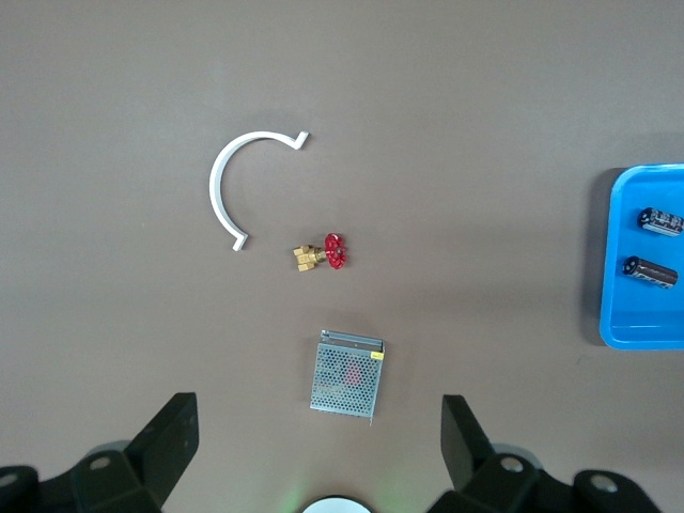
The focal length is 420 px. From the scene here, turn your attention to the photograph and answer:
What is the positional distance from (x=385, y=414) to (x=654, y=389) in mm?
422

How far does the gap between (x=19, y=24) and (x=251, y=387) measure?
632 millimetres

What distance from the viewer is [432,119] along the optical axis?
58.1 cm

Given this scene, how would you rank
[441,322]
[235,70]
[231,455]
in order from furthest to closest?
[231,455] → [441,322] → [235,70]

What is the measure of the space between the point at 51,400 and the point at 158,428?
0.757 metres

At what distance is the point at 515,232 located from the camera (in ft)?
1.988

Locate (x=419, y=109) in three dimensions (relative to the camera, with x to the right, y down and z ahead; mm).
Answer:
(104, -213, 579)

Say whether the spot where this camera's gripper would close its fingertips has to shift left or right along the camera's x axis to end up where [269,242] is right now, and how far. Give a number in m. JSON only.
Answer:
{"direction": "left", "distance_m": 0.104}

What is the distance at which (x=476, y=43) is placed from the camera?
1.833 feet

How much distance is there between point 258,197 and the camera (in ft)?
2.022

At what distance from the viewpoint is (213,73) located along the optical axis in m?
0.585

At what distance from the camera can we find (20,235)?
0.649 m

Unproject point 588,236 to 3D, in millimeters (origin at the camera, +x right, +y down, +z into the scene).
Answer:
(355, -36, 601)

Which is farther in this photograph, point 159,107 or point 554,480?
point 159,107

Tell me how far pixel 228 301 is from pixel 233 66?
347 millimetres

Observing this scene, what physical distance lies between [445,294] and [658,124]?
374 mm

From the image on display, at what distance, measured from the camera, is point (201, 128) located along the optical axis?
601mm

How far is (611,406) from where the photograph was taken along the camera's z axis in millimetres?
650

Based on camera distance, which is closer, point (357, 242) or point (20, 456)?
point (357, 242)

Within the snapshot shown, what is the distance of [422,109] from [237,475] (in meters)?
0.667

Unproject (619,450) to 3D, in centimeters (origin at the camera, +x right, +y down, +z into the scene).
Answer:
(44.2, 30.6, 66.3)

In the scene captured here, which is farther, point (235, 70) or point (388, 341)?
point (388, 341)

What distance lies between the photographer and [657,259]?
0.598 m

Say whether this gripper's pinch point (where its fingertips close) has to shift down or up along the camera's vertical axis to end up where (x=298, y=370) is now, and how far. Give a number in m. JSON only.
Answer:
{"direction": "down", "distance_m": 0.114}

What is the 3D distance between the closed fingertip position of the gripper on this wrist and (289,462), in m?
0.612

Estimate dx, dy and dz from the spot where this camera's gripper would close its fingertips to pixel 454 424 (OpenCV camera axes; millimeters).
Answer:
(45, -10, -34)

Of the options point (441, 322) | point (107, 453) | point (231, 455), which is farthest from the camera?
point (231, 455)
